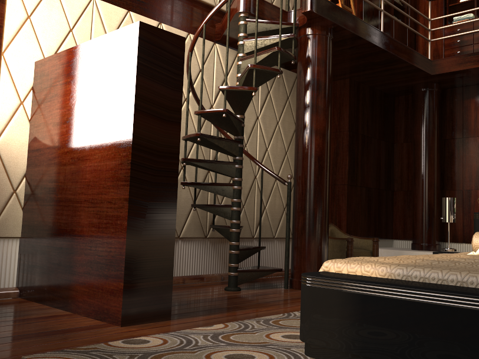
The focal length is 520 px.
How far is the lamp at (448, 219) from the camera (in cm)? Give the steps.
Edge pixels: (449, 197), (448, 252)
True size ~ 39.7 cm
Size in the image = sqrt((449 - 448)**2 + (252 - 197)**2) = 55 px
Distance from the camera = focal length * true size / size in the image = 520 * 39.7 / 55 = 375.3 cm
